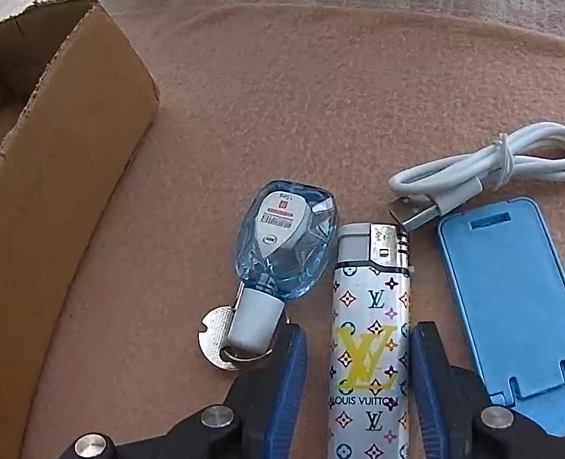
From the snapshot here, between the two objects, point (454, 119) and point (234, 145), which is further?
point (234, 145)

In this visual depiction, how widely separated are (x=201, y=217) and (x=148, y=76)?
0.246 feet

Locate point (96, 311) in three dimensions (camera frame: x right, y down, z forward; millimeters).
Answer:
(-77, 33, 162)

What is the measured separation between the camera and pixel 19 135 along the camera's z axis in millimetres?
123

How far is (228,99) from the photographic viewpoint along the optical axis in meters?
0.187

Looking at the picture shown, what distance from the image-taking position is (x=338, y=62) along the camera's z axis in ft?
0.588

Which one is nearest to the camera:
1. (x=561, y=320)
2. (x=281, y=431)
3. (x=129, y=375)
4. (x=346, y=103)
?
(x=281, y=431)

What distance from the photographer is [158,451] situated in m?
0.077

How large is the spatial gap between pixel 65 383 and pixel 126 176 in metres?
0.093

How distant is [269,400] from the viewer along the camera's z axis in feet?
0.286

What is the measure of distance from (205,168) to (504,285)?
0.122 metres

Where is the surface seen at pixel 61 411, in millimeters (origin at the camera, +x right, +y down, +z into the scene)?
(-94, 73, 148)

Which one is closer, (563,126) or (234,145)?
(563,126)

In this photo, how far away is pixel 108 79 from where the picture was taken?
0.517ft

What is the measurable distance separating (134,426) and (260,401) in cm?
7.8

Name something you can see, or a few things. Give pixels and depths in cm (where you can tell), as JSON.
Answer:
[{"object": "small blue glass bottle", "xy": [286, 243]}, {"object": "coiled white cable", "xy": [495, 166]}, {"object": "white patterned lighter", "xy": [371, 368], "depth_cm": 11.0}, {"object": "blue phone stand", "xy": [516, 306], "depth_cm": 11.2}]

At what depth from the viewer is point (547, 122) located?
5.46 inches

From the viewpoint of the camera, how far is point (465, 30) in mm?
167
